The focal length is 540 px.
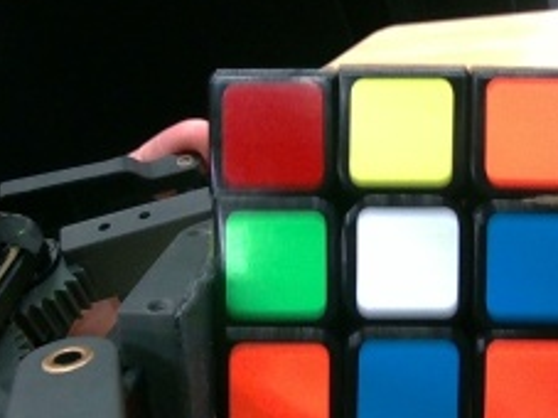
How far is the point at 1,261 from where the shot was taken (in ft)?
0.439

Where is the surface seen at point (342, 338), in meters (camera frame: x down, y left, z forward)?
(0.019, -0.010, 0.079)

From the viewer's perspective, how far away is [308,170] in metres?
0.078

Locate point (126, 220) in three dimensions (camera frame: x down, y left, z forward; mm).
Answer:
(3, 39, 147)

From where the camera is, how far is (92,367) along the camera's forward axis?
6.6cm

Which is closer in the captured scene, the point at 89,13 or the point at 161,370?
the point at 161,370

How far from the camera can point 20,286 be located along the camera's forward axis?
134 millimetres

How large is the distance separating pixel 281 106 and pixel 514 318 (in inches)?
1.83

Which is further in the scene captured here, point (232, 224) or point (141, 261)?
point (141, 261)

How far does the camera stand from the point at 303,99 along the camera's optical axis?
3.06 inches

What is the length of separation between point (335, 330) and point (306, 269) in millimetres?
10

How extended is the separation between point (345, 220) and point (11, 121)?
1069 mm

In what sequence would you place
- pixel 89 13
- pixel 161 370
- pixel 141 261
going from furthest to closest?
pixel 89 13 → pixel 141 261 → pixel 161 370

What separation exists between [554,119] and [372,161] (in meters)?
0.027

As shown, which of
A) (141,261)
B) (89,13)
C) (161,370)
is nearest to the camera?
(161,370)

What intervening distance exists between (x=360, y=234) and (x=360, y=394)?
2.4 centimetres

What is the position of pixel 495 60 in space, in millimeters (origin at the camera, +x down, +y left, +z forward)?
(-133, -193, 458)

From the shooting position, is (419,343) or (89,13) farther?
(89,13)

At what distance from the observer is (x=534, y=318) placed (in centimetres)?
7.5

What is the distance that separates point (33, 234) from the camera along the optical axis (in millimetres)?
141

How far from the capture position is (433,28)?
0.599 m

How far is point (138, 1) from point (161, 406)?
1169 mm

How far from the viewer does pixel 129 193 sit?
0.160m
